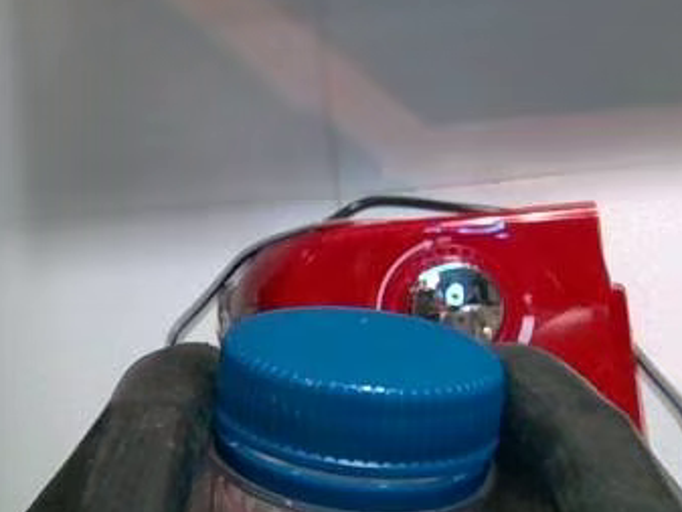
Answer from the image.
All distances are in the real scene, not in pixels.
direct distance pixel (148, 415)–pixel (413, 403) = 2.4cm.
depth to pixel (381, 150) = 65.6cm.
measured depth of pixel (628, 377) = 43.3cm.
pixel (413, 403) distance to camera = 7.5cm.
